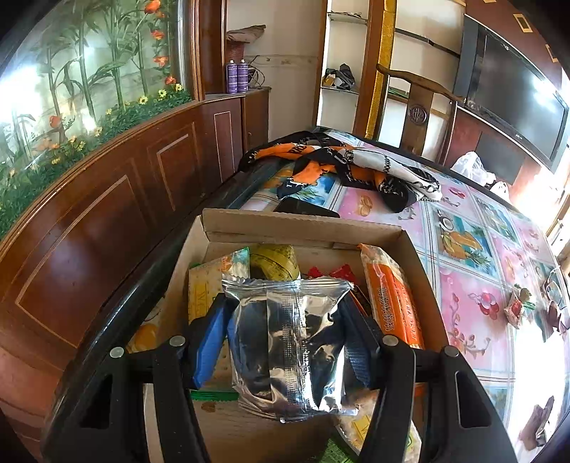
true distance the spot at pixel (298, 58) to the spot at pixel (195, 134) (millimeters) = 868
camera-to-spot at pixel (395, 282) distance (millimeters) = 150
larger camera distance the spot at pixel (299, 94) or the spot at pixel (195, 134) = spot at pixel (299, 94)
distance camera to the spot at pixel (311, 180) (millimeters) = 315
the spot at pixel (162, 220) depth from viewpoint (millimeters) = 986
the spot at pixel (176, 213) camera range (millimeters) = 1072
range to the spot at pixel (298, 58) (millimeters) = 1086
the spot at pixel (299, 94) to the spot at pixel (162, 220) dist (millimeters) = 1189
